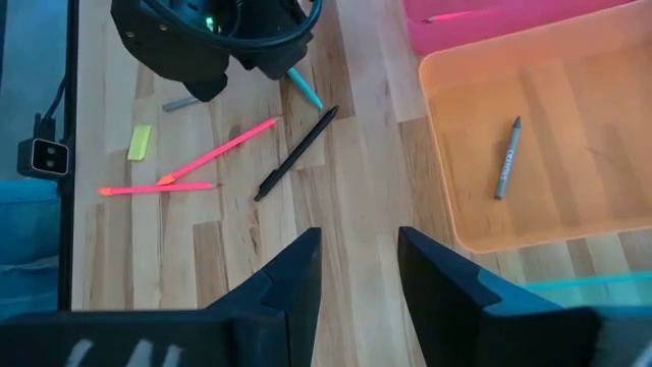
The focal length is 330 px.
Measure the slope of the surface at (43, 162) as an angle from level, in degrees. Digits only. 85
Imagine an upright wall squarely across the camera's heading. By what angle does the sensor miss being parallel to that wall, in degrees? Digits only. 73
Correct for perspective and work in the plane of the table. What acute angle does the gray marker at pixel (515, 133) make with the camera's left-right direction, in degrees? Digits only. 71
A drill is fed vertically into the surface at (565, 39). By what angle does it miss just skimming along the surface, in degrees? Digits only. 1
